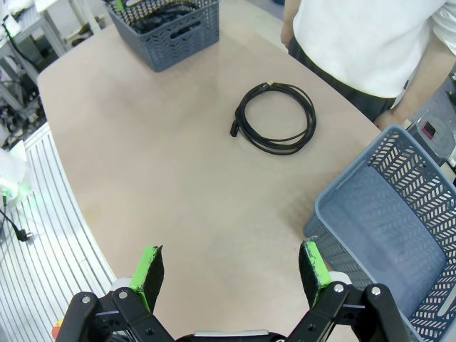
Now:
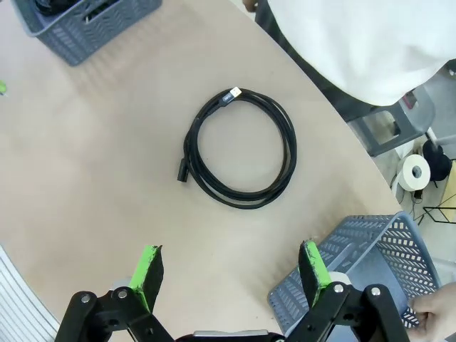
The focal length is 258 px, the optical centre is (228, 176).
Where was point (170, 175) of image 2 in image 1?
[225, 133]
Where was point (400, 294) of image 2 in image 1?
[434, 247]
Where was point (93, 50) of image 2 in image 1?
[173, 63]
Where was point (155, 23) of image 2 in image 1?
[215, 51]
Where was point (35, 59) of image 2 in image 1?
[127, 68]
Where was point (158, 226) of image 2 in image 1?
[213, 166]
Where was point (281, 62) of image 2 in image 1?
[301, 71]
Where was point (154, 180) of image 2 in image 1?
[213, 136]
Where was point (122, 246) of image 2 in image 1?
[182, 181]
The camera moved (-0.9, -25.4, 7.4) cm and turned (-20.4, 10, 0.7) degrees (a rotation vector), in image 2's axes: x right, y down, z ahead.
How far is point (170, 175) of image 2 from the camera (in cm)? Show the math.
Match in image 1: (225, 133)
Lens distortion: small
Without the rotation = (225, 133) rotated by (20.4, -10, -0.7) degrees = (174, 26)
Shift in y = 26 - 175 = -149 px
Pixels from centre = 26 - 176 = -150 px
Depth = (focal length · move down - pixels from centre · move ahead) / shift = (258 · (-25.4) - (-150) · 7.4) / (-149) = (-6553.2 - (-1110)) / (-149) = -5443.2 / (-149) = 36.5 cm
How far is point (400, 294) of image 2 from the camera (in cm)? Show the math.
Match in image 1: (434, 247)
Lens distortion: too large to triangulate
Depth by eye ≈ 39.4 cm
